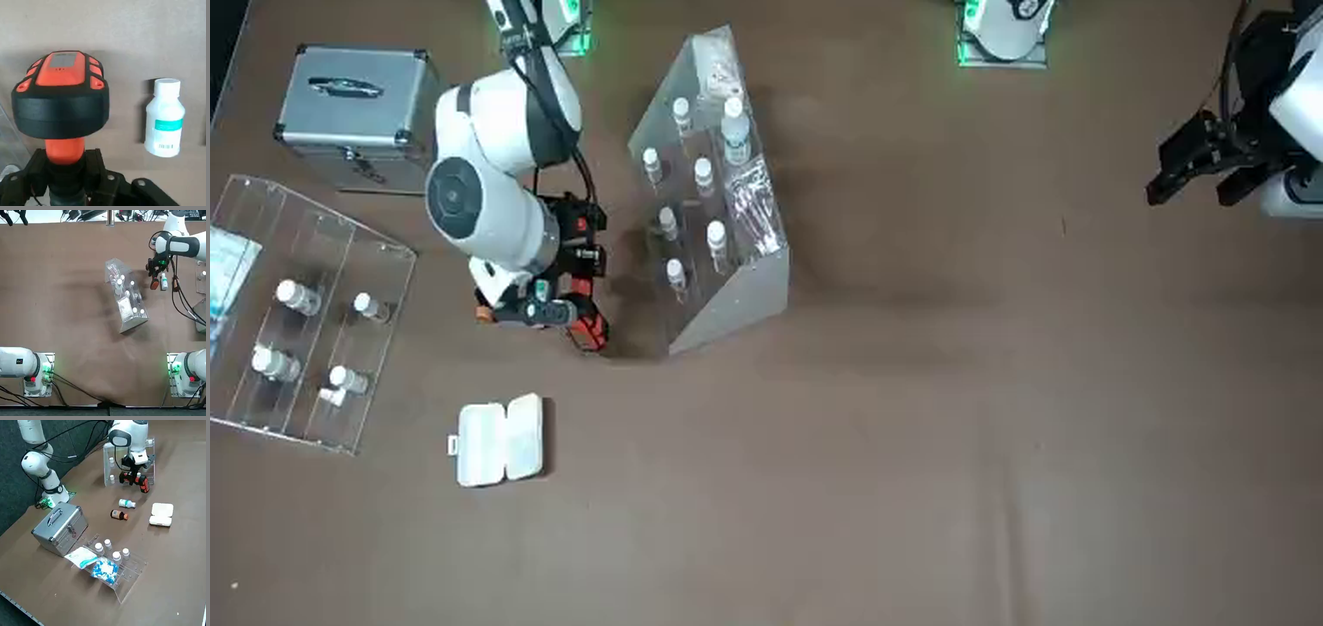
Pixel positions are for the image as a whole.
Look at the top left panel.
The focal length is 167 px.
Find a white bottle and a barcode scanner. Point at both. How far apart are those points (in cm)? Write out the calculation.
White bottle: at (165, 116), depth ≈ 20.2 cm
Barcode scanner: at (61, 97), depth ≈ 8.1 cm
Difference across the image ≈ 11.6 cm
Depth difference = 20.2 - 8.1 = 12.1 cm
Distance = sqrt(difference across the image^2 + depth difference^2) = sqrt(11.6^2 + 12.1^2) = 16.8 cm
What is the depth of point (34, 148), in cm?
28.6
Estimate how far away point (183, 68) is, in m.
0.219
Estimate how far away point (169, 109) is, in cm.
20.1
